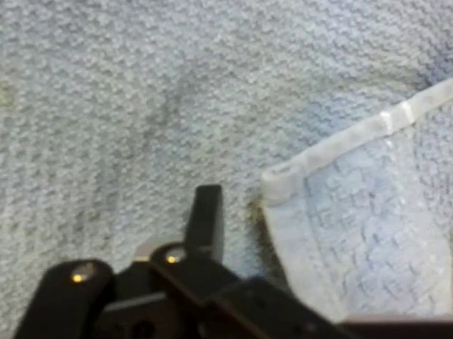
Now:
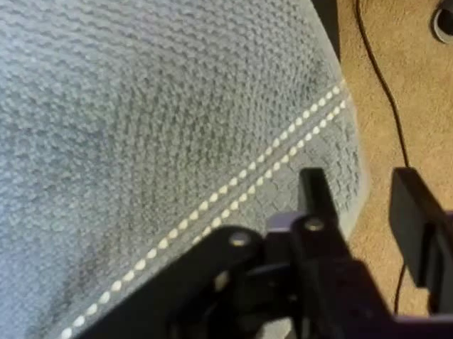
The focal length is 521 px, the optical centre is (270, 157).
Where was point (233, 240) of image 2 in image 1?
on the gripper
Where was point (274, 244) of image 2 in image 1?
on the gripper
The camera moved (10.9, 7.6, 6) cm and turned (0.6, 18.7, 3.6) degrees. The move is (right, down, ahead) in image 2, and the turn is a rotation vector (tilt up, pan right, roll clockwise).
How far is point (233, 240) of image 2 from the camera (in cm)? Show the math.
Match in image 1: it moves with the camera, so can't triangulate
Depth by eye ≈ 12.0 cm
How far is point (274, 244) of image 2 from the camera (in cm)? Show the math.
Match in image 1: it moves with the camera, so can't triangulate
Depth by eye ≈ 12.8 cm
